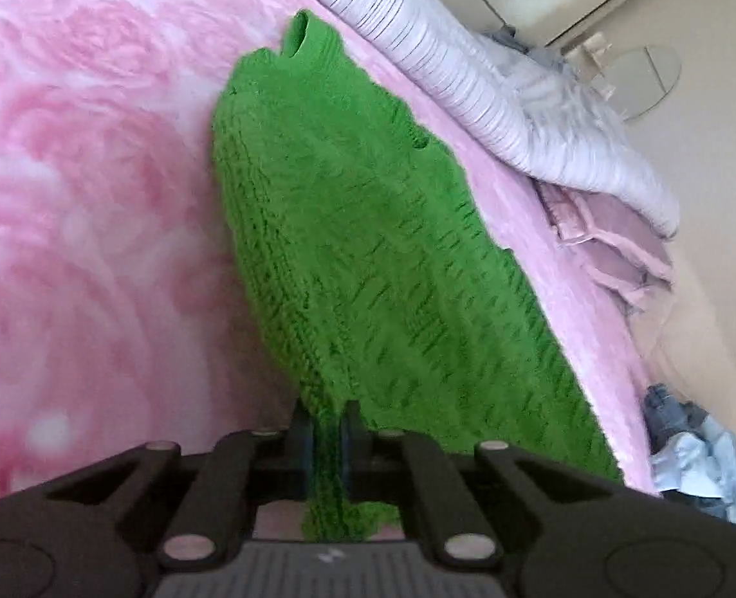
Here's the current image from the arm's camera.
**Question:** Measure the straight-line distance from pixel [133, 281] to the pink blanket @ [19, 206]. Give it in cm.
**Answer:** I get 5.6 centimeters.

**Question:** In terms of distance from the camera, does pixel [423, 530] exceed the pink blanket @ [19, 206]? Write 1 for yes and 0 for no.
**Answer:** 0

**Question:** Identify whichever of pixel [156, 234] and pixel [54, 229] lies farther from the camera.
**Answer:** My answer is pixel [156, 234].

**Question:** Would you say pixel [699, 315] lies more than 300 centimeters from where the camera is? Write 1 for yes and 0 for no.
**Answer:** 0

**Question:** Does pixel [133, 281] lie farther from the camera than pixel [602, 85]? Write 1 for yes and 0 for no.
**Answer:** 0

**Question:** Roughly how far is pixel [54, 229] from pixel [699, 315] in the actual scene (cm)?
**Answer:** Around 138.1 centimeters, point to point.

**Question:** Give me the depth of pixel [350, 588]. Give it in cm.
**Answer:** About 5.3 centimeters.

